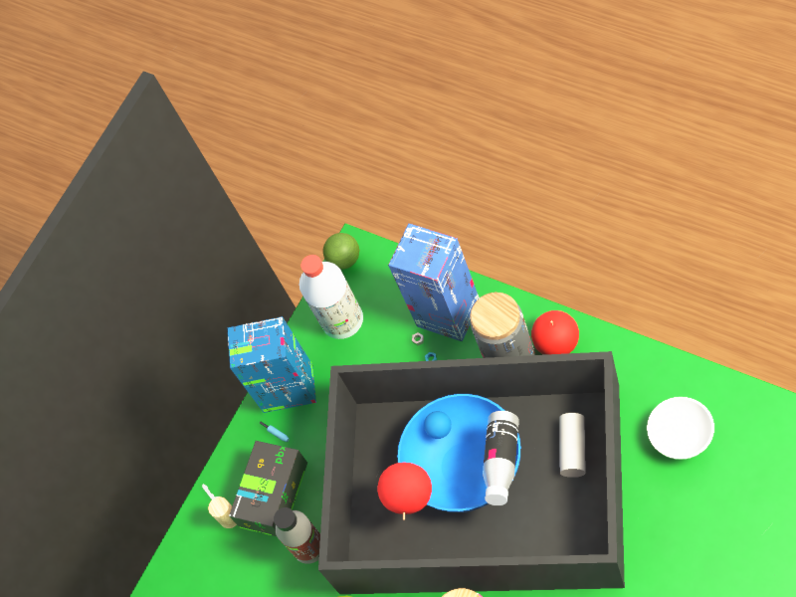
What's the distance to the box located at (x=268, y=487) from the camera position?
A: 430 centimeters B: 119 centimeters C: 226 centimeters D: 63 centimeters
C
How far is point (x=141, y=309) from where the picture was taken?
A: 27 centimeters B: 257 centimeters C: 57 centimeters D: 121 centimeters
B
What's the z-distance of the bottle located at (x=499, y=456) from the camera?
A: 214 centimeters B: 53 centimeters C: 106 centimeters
A
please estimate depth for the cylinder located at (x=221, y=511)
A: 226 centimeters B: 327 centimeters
A
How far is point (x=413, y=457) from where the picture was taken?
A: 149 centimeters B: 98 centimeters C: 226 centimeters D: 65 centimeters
C
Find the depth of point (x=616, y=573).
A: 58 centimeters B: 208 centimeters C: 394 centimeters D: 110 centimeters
B
